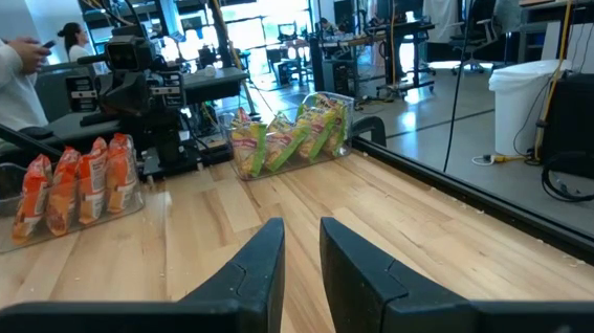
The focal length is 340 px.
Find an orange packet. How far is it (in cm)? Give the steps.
Pixel: (92, 160)
Edge pixels: (89, 222), (94, 144)
Size in pixels = sqrt((94 - 89)**2 + (222 - 144)**2) = 78 px
Physical size ~ 13.7 cm
Distance from the camera = focal length * physical size / size in pixels = 340 * 13.7 / 78 = 59.7 cm
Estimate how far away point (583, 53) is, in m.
2.314
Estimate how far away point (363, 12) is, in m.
4.179
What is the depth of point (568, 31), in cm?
251.2
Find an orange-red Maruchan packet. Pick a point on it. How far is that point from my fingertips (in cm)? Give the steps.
Where the fingertips would meet: at (305, 230), depth ~ 10.9 cm
Orange-red Maruchan packet: at (62, 192), depth ~ 53.7 cm
Forward = object depth - fingertip depth = 53.7 - 10.9 = 42.8 cm
Right of the fingertips ~ -34.6 cm
Down from the fingertips ~ 1.3 cm
Distance = sqrt(forward**2 + right**2 + down**2) = sqrt(42.8**2 + (-34.6)**2 + 1.3**2) = 55.1 cm
